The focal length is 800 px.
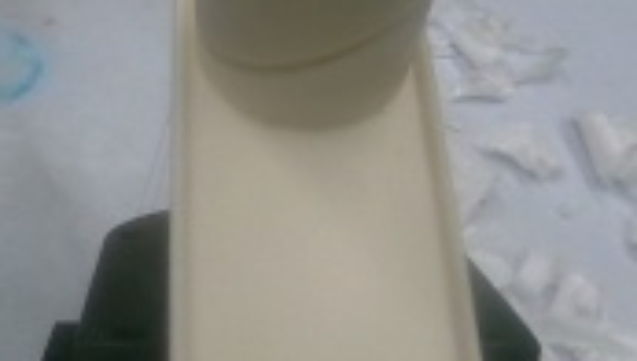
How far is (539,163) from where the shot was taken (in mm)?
300

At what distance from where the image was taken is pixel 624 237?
0.28 metres

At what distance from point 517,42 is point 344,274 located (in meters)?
0.28

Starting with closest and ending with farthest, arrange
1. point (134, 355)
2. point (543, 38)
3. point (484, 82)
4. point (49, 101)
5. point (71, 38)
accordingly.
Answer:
point (134, 355) < point (49, 101) < point (71, 38) < point (484, 82) < point (543, 38)

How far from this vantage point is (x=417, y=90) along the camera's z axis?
0.328 ft

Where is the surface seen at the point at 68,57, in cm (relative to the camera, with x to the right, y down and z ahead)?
(-9.2, -4.5, 29.0)

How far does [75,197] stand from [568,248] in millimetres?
161

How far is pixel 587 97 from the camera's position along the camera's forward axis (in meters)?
0.33

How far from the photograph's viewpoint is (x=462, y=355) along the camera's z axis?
0.08 meters

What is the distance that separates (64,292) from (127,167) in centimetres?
5.3

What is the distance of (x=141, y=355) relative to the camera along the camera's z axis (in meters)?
0.08

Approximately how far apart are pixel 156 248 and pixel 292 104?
0.02 metres

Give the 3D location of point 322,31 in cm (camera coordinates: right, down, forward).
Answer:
(0.0, -1.6, 9.1)

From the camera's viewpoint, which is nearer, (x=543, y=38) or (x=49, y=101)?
(x=49, y=101)

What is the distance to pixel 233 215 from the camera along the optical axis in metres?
0.09

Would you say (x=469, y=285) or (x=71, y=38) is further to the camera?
(x=71, y=38)

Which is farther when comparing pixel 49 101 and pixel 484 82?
pixel 484 82

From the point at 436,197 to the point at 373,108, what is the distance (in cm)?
1.3

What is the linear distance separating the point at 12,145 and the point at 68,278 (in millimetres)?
58

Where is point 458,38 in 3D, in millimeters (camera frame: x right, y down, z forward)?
(55, -57, 345)

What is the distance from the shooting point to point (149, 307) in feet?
0.28

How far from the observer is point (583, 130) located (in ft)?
1.04

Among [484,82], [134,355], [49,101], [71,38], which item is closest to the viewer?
[134,355]
